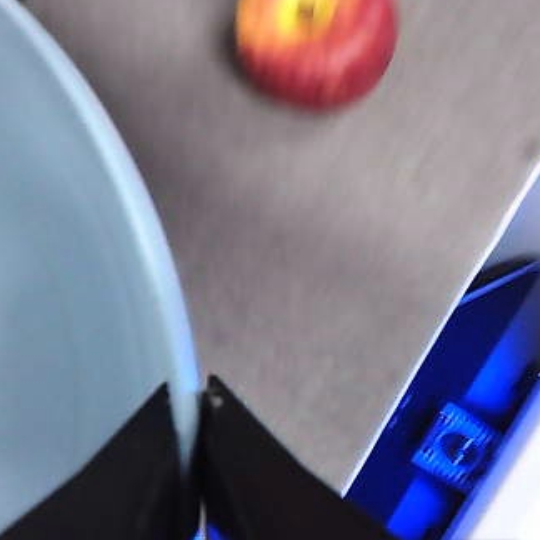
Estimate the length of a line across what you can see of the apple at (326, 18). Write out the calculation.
Physical size ≈ 7.2 cm
Edges: (235, 18), (395, 18)
Apparent size = 395 - 235 = 160 px
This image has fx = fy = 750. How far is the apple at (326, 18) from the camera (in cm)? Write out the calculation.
Distance = focal length * physical size / apparent size = 750 * 7.2 / 160 = 33.8 cm
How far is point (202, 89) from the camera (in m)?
0.381
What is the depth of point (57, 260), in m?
0.159
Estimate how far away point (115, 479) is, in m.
0.094
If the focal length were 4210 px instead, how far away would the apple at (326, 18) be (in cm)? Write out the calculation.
Distance = focal length * physical size / apparent size = 4210 * 7.2 / 160 = 189.4 cm
